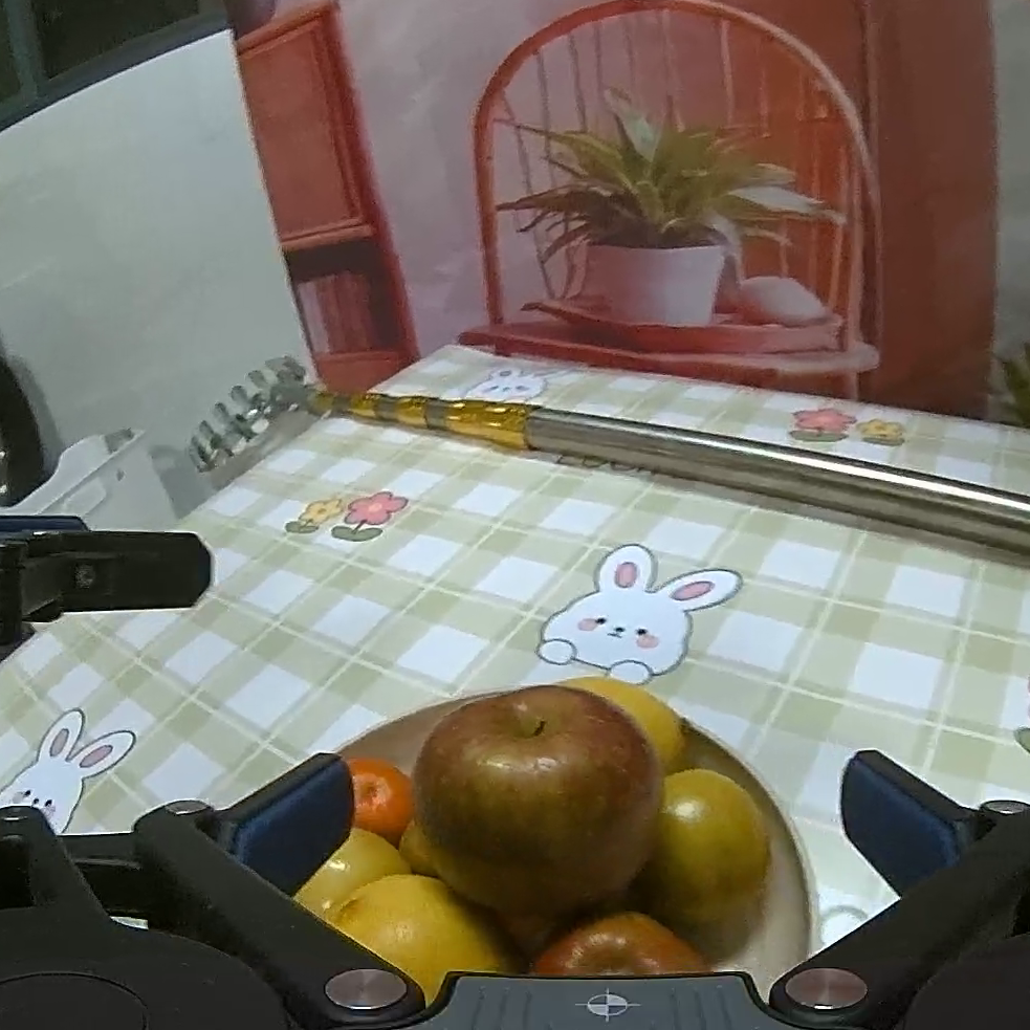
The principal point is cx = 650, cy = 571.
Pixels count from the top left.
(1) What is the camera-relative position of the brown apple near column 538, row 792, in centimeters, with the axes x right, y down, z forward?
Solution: (-1.5, 5.0, 17.9)
